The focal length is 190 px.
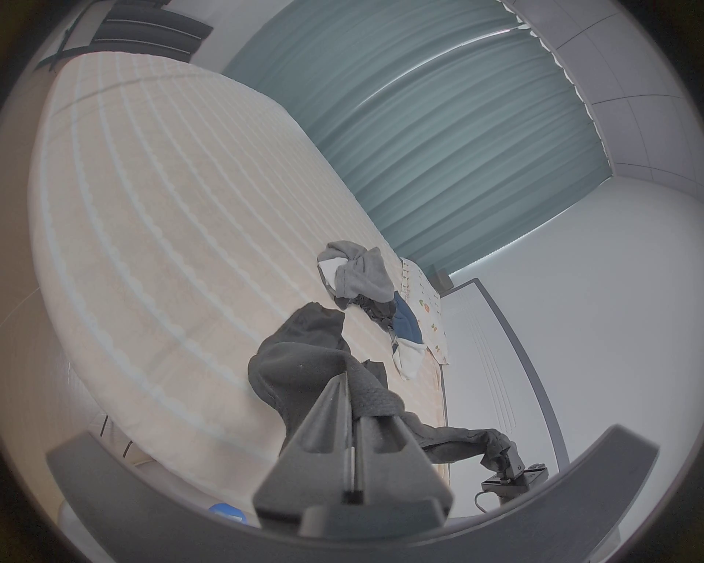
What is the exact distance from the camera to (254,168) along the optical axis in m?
0.48

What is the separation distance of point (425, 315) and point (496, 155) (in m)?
1.45

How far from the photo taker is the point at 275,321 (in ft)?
1.08

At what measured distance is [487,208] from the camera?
52.80 inches

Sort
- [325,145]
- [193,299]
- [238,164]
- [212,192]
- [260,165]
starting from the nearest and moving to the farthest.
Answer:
[193,299]
[212,192]
[238,164]
[260,165]
[325,145]

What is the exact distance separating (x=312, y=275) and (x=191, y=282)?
0.927 ft

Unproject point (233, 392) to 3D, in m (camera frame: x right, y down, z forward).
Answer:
(-0.161, 0.152, 0.211)

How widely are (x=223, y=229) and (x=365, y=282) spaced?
1.151 ft

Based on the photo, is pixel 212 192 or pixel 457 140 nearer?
pixel 212 192

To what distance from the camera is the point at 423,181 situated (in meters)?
1.39

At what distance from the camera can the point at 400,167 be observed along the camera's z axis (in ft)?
4.54

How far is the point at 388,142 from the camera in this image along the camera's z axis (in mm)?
1310

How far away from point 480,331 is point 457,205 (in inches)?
41.23

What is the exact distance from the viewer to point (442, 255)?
164.2cm

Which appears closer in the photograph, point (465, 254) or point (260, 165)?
point (260, 165)

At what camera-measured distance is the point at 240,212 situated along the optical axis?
37.1 centimetres

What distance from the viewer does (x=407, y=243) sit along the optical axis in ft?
5.50

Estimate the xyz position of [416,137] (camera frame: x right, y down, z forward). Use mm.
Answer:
(521, -1138, 1238)

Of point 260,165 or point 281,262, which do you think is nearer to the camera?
point 281,262

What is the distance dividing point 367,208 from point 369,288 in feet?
4.23

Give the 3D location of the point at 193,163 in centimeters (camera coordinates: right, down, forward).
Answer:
(-34.6, -25.9, 30.0)

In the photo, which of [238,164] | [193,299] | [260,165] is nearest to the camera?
[193,299]

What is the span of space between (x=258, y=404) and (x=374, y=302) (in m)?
0.43
